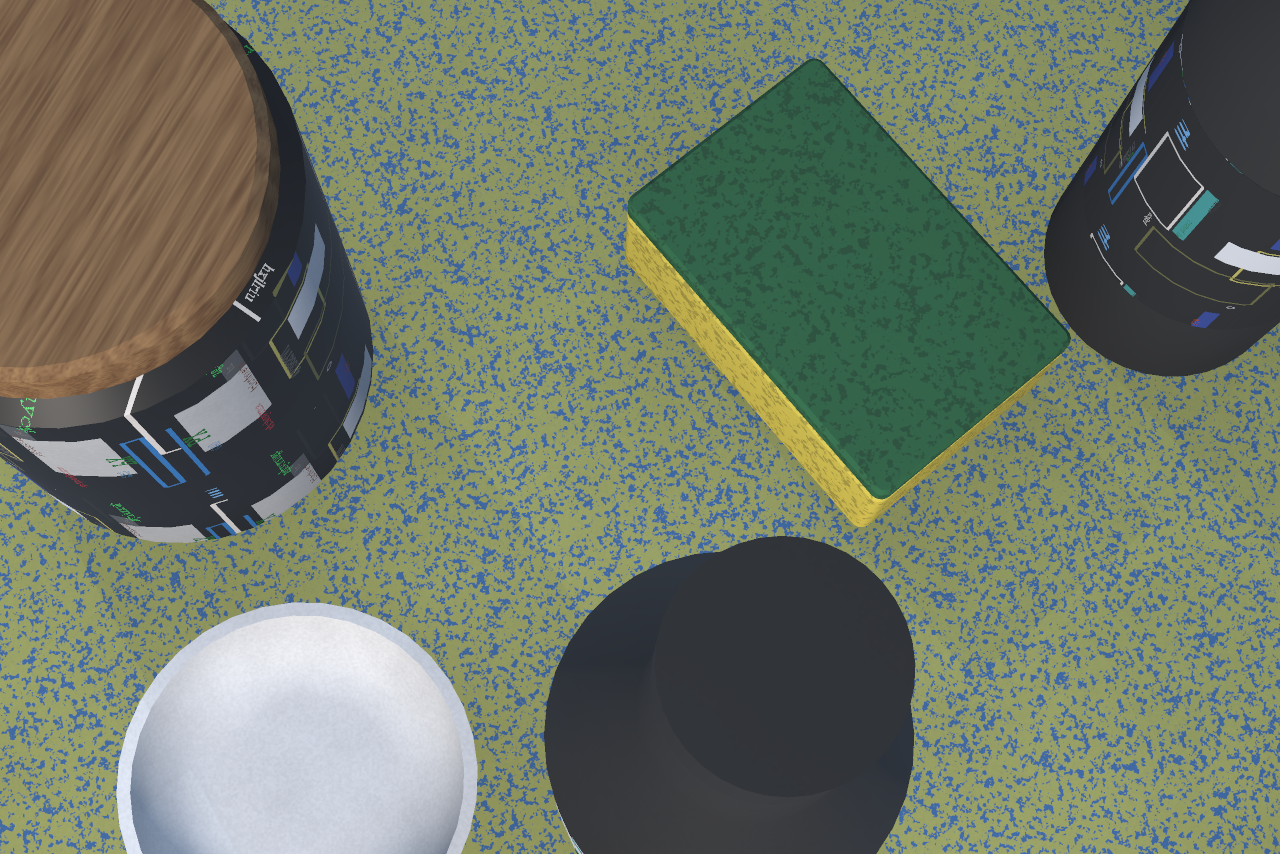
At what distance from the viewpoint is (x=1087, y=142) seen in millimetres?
485

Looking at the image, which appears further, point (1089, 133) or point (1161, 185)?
point (1089, 133)

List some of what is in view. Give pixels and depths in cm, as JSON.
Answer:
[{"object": "bottle", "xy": [736, 708], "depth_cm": 21.9}]

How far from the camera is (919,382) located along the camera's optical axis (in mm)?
428

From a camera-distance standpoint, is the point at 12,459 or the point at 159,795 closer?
the point at 12,459

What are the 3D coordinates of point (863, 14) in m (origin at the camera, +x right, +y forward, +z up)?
(0.057, 0.493, 0.106)

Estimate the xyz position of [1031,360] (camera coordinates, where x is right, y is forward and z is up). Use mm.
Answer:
(88, 430, 15)

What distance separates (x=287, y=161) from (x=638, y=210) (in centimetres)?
10.6

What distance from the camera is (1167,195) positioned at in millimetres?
390

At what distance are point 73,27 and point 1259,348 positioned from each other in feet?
0.954

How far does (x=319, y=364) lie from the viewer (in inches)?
15.68

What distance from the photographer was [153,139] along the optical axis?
33.3 centimetres

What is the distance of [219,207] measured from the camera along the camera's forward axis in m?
0.331

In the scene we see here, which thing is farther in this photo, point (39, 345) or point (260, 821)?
point (260, 821)

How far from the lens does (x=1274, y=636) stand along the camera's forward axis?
0.456m

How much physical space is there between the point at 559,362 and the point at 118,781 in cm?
14.1

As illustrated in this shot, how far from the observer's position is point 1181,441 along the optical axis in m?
0.467

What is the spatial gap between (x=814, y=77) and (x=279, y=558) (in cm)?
16.9
